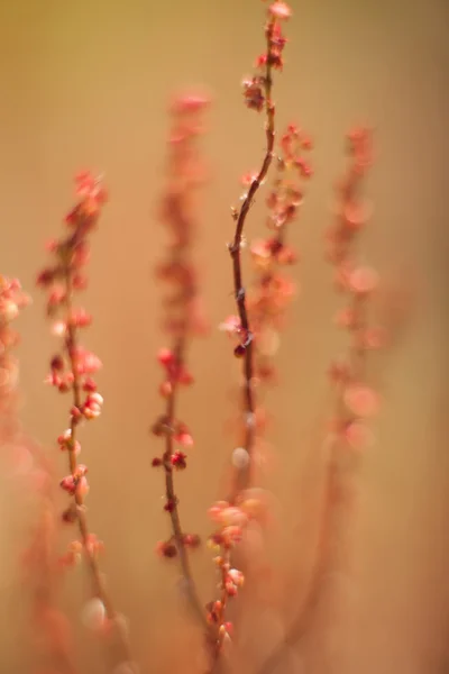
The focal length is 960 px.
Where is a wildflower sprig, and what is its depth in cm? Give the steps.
Pixel: (78, 388)
Edges: (78, 175), (118, 661)
Apparent size = sqrt((118 - 78)**2 + (661 - 175)**2) = 488 px
True size ~ 7.0 cm
Distance = focal length * true size / apparent size = 960 * 7.0 / 488 = 13.8 cm
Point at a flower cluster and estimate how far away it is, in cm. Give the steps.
Pixel: (179, 316)
Edges: (183, 96), (196, 612)
Apparent size = sqrt((196 - 183)**2 + (612 - 96)**2) = 516 px
True size ~ 8.2 cm
Distance = focal length * true size / apparent size = 960 * 8.2 / 516 = 15.3 cm
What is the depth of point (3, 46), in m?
0.198
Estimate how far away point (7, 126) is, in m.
0.200
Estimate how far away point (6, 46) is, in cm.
19.8
